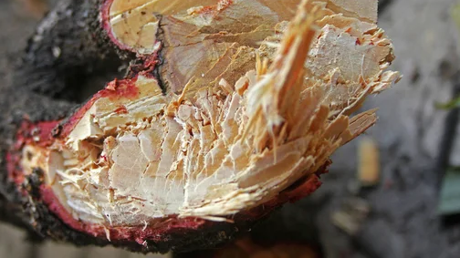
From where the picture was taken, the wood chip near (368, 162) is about 0.29 metres away.
